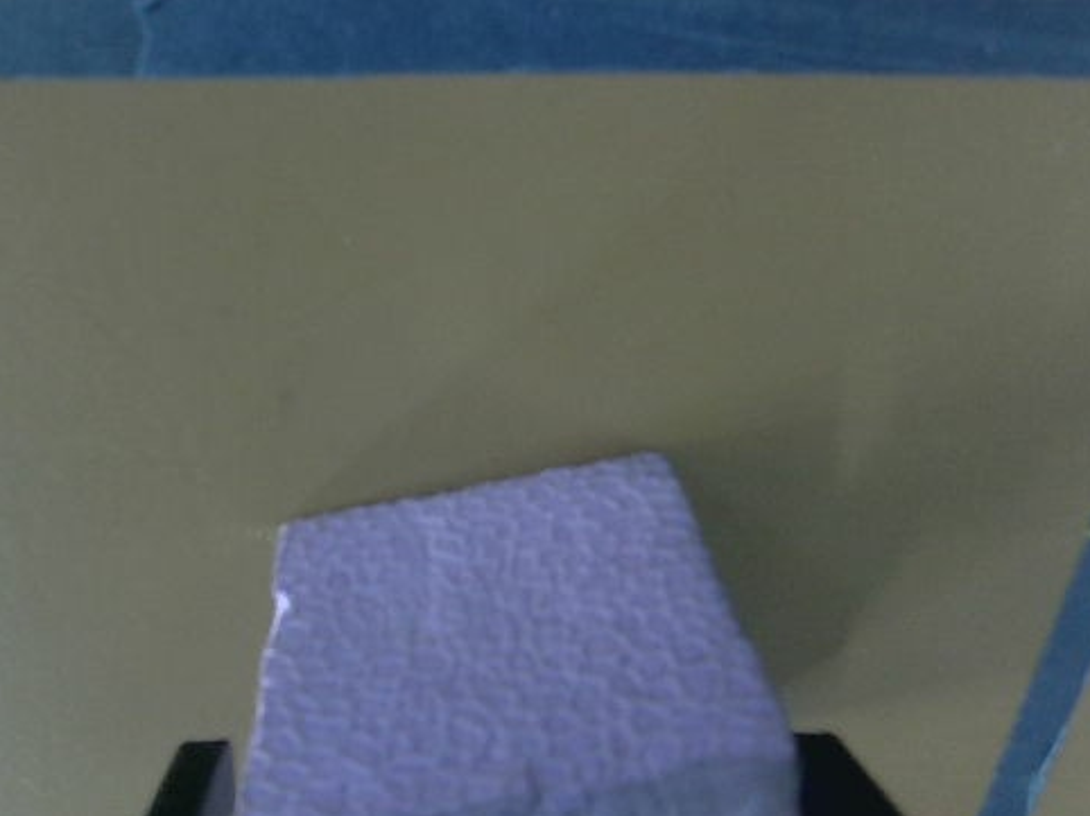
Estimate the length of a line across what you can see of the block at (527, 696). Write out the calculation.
True span ≈ 6.3 cm
Opposite edges: (258, 696), (774, 696)
Apparent span = 774 − 258 = 516 px
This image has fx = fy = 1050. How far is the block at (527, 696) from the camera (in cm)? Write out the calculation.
Distance = focal length × true span / apparent span = 1050 × 6.3 / 516 = 12.8 cm
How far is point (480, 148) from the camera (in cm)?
13.1
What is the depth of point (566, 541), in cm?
14.4
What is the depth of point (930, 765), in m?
0.19
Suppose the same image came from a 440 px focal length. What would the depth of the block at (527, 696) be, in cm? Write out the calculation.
Distance = focal length × true span / apparent span = 440 × 6.3 / 516 = 5.4 cm
